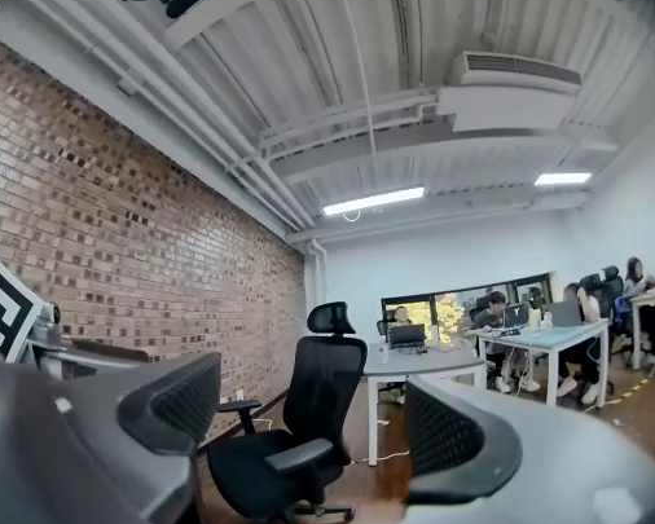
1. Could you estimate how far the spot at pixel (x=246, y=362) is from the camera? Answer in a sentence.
The range from the camera to the spot at pixel (x=246, y=362) is 1.75 metres.
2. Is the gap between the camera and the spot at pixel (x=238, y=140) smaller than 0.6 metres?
no
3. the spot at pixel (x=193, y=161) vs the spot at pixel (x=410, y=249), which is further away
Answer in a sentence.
Comparing how far the spot at pixel (x=193, y=161) and the spot at pixel (x=410, y=249) are from the camera, the farther is the spot at pixel (x=410, y=249).
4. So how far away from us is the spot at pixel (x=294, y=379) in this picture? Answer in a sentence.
The estimated depth of the spot at pixel (x=294, y=379) from the camera is 1.01 metres.
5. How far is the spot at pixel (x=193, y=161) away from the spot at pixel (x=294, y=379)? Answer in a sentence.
The vector from the spot at pixel (x=193, y=161) to the spot at pixel (x=294, y=379) has a length of 1.91 metres.
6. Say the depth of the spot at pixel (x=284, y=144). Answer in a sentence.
Measured from the camera, the spot at pixel (x=284, y=144) is 1.90 metres away.
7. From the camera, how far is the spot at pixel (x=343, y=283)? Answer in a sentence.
The image puts the spot at pixel (x=343, y=283) at a depth of 3.51 metres.
